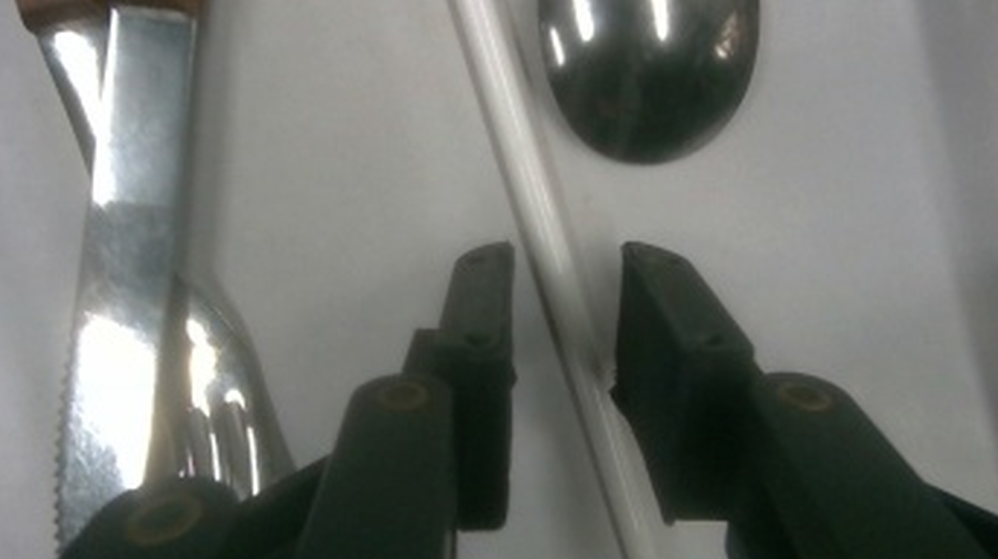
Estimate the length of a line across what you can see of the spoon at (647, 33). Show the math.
Real span ≈ 3.7 cm
Edges: (539, 33), (757, 33)
Apparent span = 757 - 539 = 218 px
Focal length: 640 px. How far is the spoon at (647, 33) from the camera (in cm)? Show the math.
Distance from the camera = focal length * real span / apparent span = 640 * 3.7 / 218 = 10.9 cm
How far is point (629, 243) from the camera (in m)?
0.111
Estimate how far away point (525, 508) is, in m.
0.115
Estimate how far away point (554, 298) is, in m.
0.113
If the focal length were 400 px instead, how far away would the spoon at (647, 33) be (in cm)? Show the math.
Distance from the camera = focal length * real span / apparent span = 400 * 3.7 / 218 = 6.8 cm
